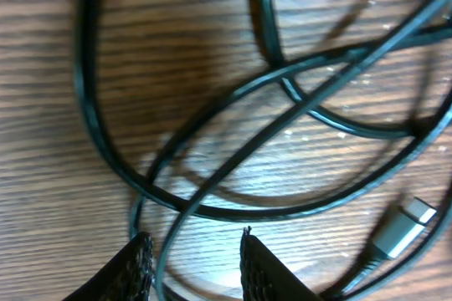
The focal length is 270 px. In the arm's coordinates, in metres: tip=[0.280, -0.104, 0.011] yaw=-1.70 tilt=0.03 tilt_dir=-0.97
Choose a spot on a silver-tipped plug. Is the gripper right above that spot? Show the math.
Silver-tipped plug: pixel (404, 226)
Where the gripper would land: (196, 214)
Offset right in the picture ~ 0.086 m
Offset up in the picture ~ -0.005 m
Picture right, in the arm's axes = (cos(yaw), sin(yaw)) = (cos(-1.70), sin(-1.70)) = (-0.129, -0.992)
Picture up, in the arm's axes = (-sin(yaw), cos(yaw)) = (0.992, -0.129)
Move = offset right * picture right + offset up * picture up = 0.086 * (-0.129, -0.992) + (-0.005) * (0.992, -0.129) = (-0.016, -0.085) m
Target = tip + move = (0.280, -0.104) + (-0.016, -0.085) = (0.264, -0.189) m
Distance to move = sqrt((-0.016)**2 + (-0.085)**2) = 0.086 m
Lined up (within 0.02 m)? 0.086 >= 0.02, so no
